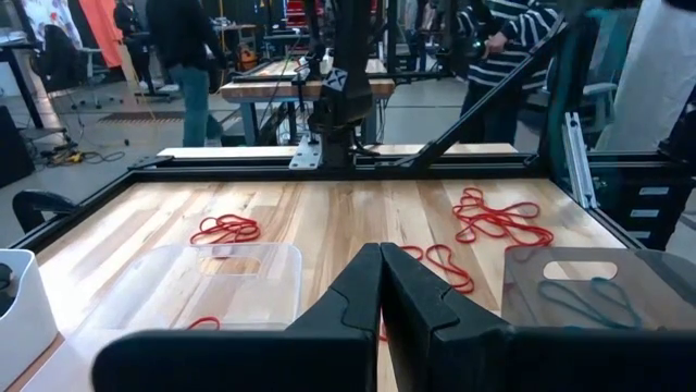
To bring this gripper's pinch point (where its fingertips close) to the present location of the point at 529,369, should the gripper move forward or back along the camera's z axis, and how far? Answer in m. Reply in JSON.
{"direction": "back", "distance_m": 0.073}

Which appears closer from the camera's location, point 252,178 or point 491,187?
point 491,187

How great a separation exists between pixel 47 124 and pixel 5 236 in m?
2.102

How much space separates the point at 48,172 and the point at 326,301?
3.860 meters

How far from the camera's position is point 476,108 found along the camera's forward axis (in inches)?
21.51

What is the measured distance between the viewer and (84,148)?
3.352m

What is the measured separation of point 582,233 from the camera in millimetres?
441

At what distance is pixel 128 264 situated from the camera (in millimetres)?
415

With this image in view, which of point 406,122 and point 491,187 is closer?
point 491,187

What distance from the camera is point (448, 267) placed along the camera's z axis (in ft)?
1.286

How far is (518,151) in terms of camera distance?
665 mm

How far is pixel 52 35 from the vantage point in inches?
130.90

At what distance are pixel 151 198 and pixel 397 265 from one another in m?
0.585

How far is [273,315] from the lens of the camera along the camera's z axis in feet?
1.104

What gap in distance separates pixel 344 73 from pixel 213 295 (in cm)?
35.9

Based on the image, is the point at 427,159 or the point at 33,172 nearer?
the point at 427,159

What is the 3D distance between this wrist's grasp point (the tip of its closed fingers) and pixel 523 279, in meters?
0.233

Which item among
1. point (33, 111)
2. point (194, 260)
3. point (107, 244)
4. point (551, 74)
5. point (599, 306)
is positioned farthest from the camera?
point (33, 111)

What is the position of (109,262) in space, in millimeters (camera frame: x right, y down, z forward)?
(-289, 76, 418)

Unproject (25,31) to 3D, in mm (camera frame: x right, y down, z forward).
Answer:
(-3022, -1562, 3249)

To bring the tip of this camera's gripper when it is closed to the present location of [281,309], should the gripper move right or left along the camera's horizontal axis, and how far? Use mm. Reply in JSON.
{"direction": "left", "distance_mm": 78}

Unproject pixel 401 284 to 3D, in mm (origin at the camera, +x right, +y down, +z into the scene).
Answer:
(11, 19, 77)

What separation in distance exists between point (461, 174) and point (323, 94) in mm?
265

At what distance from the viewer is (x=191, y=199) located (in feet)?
1.835

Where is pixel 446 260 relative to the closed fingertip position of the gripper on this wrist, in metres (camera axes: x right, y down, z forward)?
(0.099, 0.051, 0.292)

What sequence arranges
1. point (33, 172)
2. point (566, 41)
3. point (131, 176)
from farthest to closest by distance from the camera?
point (33, 172) → point (131, 176) → point (566, 41)

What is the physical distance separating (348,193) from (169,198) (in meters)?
0.289
